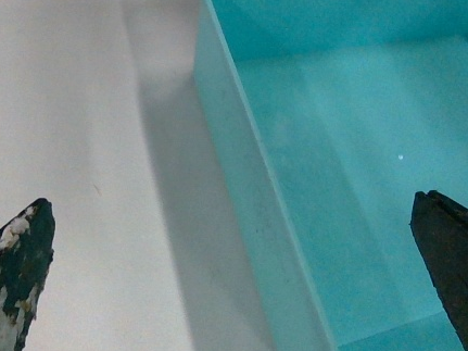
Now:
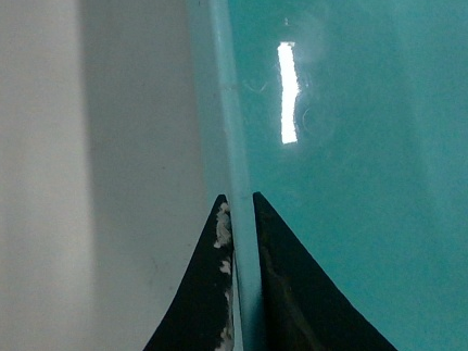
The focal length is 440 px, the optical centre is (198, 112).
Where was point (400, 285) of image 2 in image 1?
[356, 270]
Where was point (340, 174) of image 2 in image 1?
[308, 209]
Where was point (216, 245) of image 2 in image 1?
on the gripper
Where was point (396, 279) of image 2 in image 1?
[353, 267]
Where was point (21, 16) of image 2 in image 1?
[112, 137]
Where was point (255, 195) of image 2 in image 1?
on the gripper
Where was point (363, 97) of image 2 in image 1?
[313, 164]
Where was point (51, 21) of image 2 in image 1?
[129, 138]
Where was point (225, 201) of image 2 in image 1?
on the gripper
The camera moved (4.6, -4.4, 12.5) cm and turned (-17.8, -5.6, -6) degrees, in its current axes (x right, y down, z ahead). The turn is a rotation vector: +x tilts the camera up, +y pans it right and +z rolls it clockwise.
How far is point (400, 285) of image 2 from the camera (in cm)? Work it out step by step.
Match in image 1: (356, 270)
Lens distortion: small
Corrected for the turn = (356, 270) rotated by (17.8, 5.6, 6) degrees = (384, 147)
Parallax in y = 147 - 285 = -138 px
Pixels from centre = 147 - 112 = 35 px
Depth = (focal length * move down - pixels from centre * move ahead) / parallax = (440 * (-4.4) - 35 * 12.5) / (-138) = (-1936 - 437.5) / (-138) = -2373.5 / (-138) = 17.2 cm
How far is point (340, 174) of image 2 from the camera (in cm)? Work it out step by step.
Match in image 1: (308, 209)
Lens distortion: small
Corrected for the turn = (308, 209) rotated by (17.8, 5.6, 6) degrees = (348, 85)
Parallax in y = 85 - 174 = -89 px
Pixels from centre = 85 - 112 = -27 px
Depth = (focal length * move down - pixels from centre * move ahead) / parallax = (440 * (-4.4) - (-27) * 12.5) / (-89) = (-1936 - (-337.5)) / (-89) = -1598.5 / (-89) = 18.0 cm
